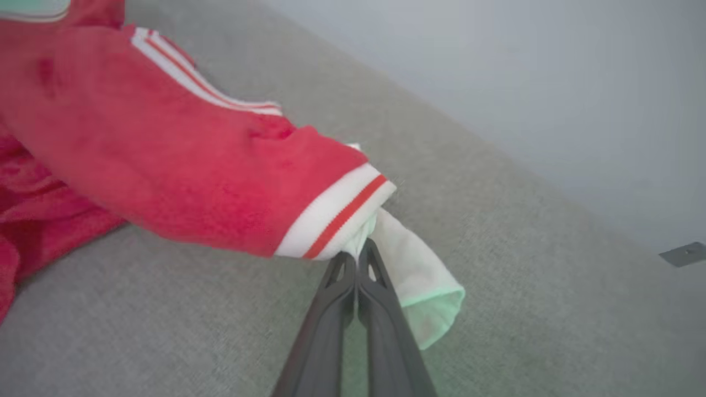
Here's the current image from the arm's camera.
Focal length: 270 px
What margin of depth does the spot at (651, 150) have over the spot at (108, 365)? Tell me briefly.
Around 5.7 inches deeper.
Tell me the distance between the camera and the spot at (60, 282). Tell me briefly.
Estimated at 5.8 inches.
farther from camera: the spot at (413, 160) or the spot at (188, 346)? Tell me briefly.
The spot at (413, 160) sits farther back.
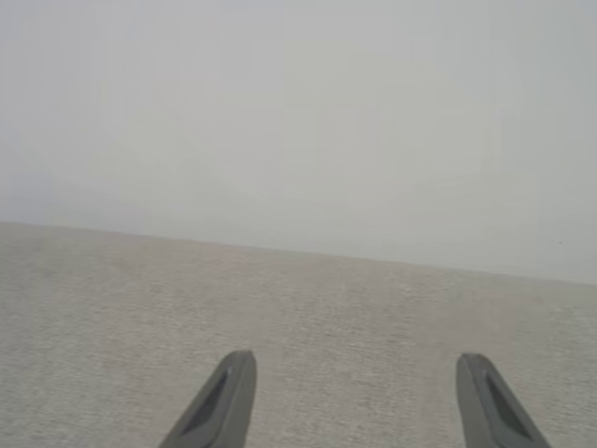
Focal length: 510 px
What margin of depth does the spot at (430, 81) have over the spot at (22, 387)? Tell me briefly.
Around 9.5 inches deeper.
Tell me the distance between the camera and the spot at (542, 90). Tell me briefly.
Estimated at 18.8 inches.
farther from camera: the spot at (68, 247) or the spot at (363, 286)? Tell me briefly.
The spot at (68, 247) sits farther back.
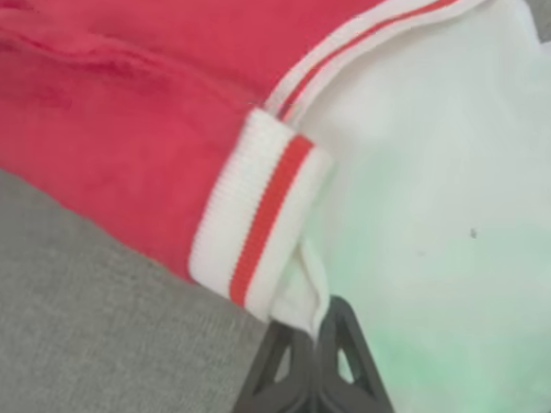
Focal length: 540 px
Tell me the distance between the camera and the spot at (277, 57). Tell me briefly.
Estimated at 7.2 inches.
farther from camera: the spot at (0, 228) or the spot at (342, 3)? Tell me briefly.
The spot at (0, 228) sits farther back.
